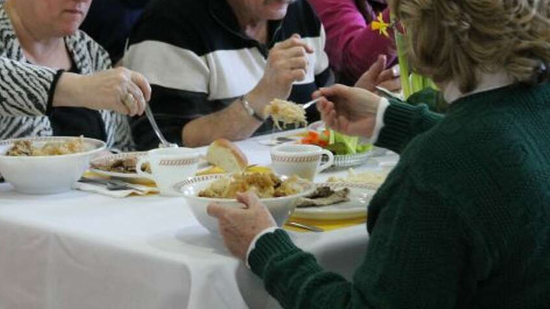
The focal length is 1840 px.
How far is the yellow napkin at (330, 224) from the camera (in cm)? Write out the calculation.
Edges: (286, 223), (364, 223)
Real span ≈ 14.5 cm
Apparent span = 364 - 286 = 78 px
Distance = focal length · real span / apparent span = 1840 · 14.5 / 78 = 342.1 cm
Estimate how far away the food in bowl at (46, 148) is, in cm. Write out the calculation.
Edges: (8, 149), (86, 145)
Real span ≈ 16.8 cm
Apparent span = √((86 - 8)² + (149 - 145)²) = 78 px
Distance = focal length · real span / apparent span = 1840 · 16.8 / 78 = 396.3 cm
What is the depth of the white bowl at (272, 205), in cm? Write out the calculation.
Edges: (179, 187), (296, 206)
Real span ≈ 20.7 cm
Apparent span = √((296 - 179)² + (206 - 187)²) = 119 px
Distance = focal length · real span / apparent span = 1840 · 20.7 / 119 = 320.1 cm
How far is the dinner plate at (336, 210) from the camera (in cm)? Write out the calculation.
Edges: (293, 209), (366, 212)
Real span ≈ 13.6 cm
Apparent span = √((366 - 293)² + (212 - 209)²) = 73 px
Distance = focal length · real span / apparent span = 1840 · 13.6 / 73 = 342.8 cm
